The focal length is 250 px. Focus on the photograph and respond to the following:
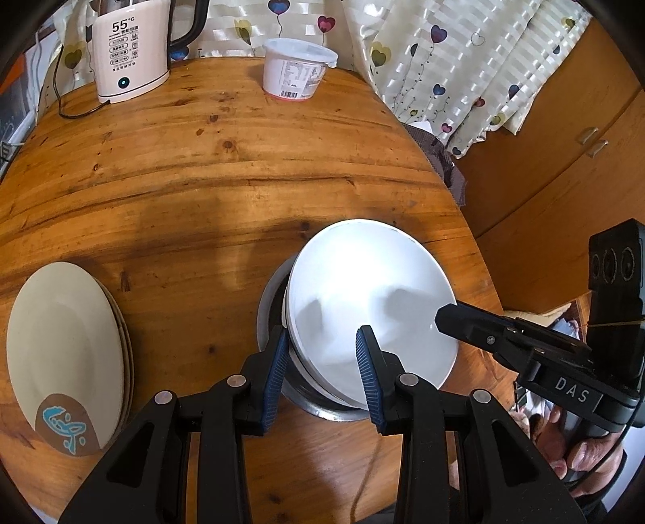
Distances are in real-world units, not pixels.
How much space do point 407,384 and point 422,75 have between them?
875 millimetres

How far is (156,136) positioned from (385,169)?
0.307m

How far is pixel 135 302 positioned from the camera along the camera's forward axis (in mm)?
156

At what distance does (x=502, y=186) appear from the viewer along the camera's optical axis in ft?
2.361

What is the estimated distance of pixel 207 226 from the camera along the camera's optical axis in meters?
0.202

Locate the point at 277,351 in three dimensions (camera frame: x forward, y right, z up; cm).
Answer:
(10.0, -1.8, -3.4)

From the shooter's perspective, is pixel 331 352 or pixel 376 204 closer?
pixel 331 352

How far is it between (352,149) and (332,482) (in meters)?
0.376

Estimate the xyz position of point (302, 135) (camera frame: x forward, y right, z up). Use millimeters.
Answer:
(291, -24, 177)

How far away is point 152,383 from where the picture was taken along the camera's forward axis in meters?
0.139

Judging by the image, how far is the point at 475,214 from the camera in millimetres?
866

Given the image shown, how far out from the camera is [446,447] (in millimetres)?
47

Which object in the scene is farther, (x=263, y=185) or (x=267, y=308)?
(x=263, y=185)

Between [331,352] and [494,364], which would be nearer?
[331,352]

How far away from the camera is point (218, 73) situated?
31.6cm

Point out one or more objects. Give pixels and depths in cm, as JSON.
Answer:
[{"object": "round white ceramic bowl", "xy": [370, 306], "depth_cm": 17.0}, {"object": "steel bowl", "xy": [270, 306], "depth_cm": 15.3}, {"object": "round wooden table", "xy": [201, 161], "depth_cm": 22.7}]

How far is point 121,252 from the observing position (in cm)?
16.6

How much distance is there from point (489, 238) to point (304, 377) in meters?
1.006
